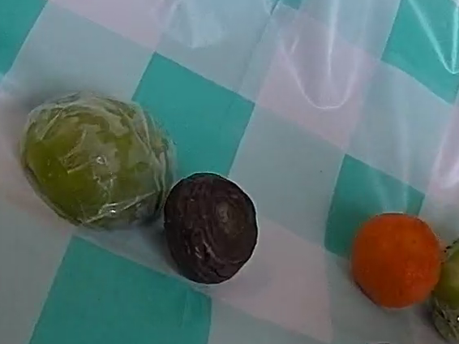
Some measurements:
With y measured downward from the top of the image, whose center has the higher y number, the orange @ (395, 260) or the wrapped green fruit @ (97, 161)? the orange
Once the image is turned upside down by a half-turn rotation, is the wrapped green fruit @ (97, 161) on the right or left of the orange @ (395, 260)? right
To stack the wrapped green fruit @ (97, 161) on top of the orange @ (395, 260), which way across the picture must the wrapped green fruit @ (97, 161) be moved, right or left? right
Suppose you tipped the photo onto its side so its top edge faced right. Which of the wrapped green fruit @ (97, 161) or the orange @ (395, 260) would sit nearer the left edge? the orange
